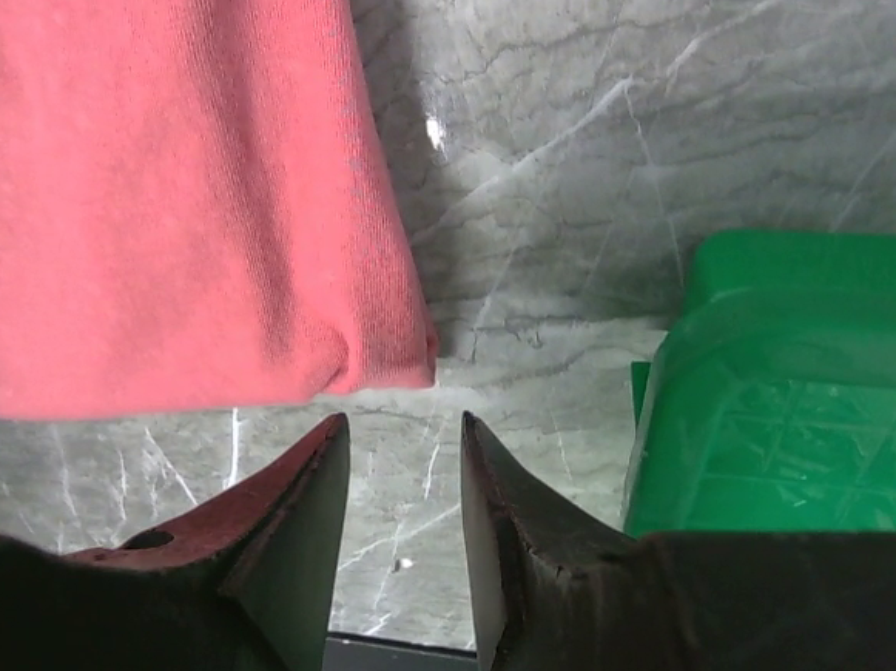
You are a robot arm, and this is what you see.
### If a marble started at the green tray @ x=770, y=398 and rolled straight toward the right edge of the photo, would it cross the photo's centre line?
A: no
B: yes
A

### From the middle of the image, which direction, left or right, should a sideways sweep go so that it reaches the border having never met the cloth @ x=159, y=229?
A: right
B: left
A

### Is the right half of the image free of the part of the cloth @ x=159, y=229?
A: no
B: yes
B

